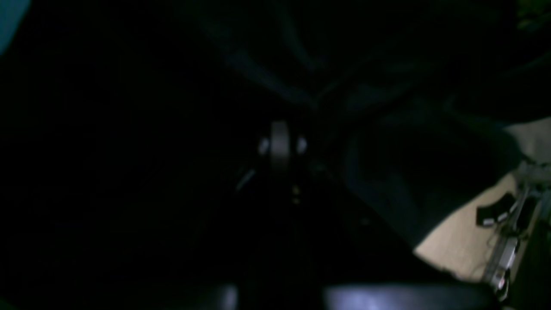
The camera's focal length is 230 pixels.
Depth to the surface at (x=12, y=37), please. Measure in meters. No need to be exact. 0.08 meters
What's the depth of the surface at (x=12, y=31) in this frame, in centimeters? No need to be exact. 8 centimeters
